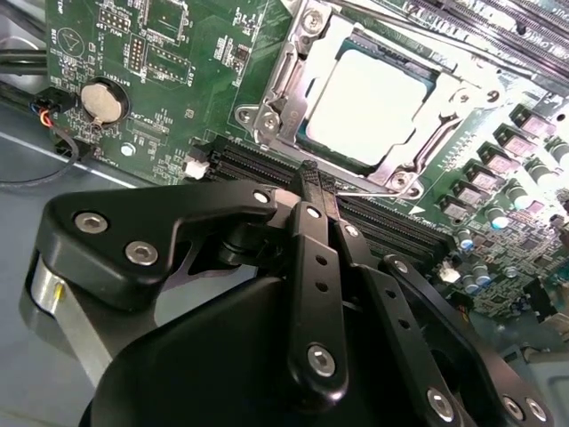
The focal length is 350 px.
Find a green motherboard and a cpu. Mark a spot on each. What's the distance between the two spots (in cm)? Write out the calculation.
Green motherboard: pixel (170, 63), depth ≈ 15.9 cm
Cpu: pixel (370, 107), depth ≈ 15.1 cm
Offset in the image plane ≈ 9.1 cm
Depth offset = 15.9 − 15.1 = 0.8 cm
Straight-line distance = √(offset in the image plane² + depth offset²) = √(9.1² + 0.8²) = 9.1 cm
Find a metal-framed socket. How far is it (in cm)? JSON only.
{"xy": [284, 88], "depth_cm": 15.3}
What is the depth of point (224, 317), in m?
0.071
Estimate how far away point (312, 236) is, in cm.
10.4
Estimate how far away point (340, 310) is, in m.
0.077
